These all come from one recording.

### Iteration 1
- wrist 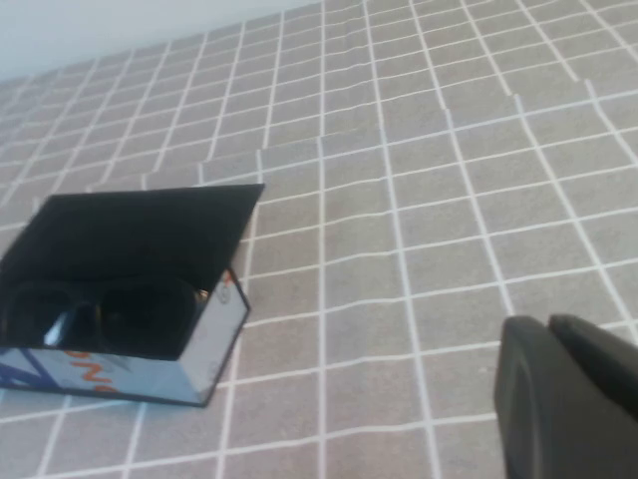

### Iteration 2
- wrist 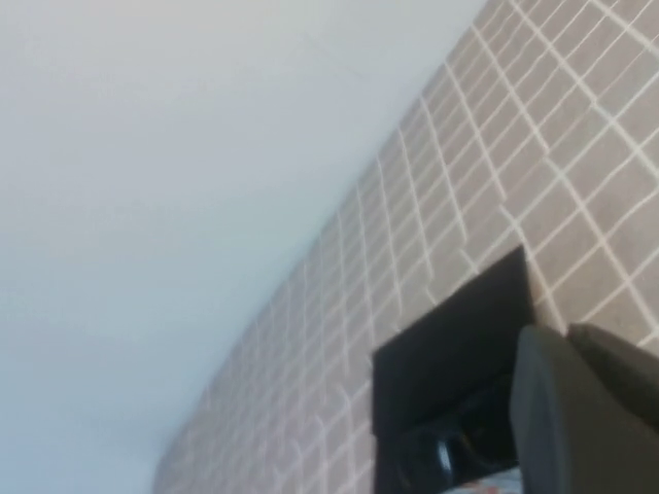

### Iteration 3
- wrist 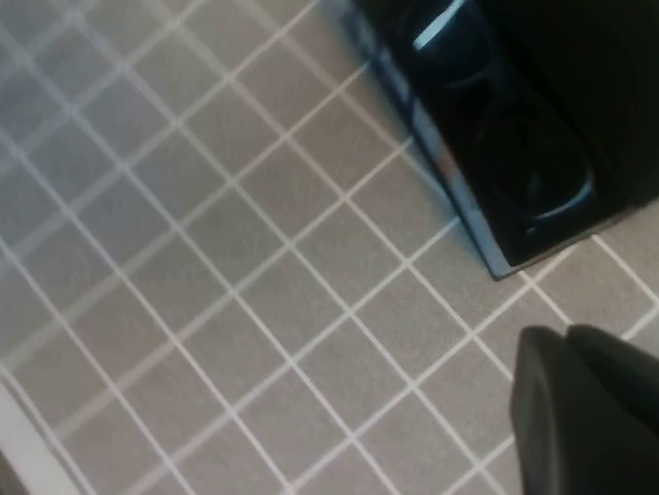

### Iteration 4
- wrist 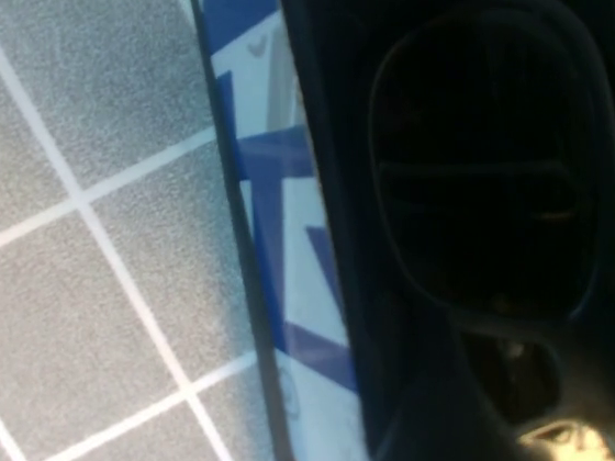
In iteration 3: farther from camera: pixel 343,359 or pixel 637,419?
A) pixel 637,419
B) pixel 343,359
B

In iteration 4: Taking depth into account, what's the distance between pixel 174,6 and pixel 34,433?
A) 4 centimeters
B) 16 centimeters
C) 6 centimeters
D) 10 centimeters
D

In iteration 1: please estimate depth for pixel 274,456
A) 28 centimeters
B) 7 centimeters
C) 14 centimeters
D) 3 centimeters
A

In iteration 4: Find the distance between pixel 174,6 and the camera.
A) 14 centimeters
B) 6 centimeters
A

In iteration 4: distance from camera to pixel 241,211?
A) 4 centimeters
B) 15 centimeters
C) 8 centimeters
B

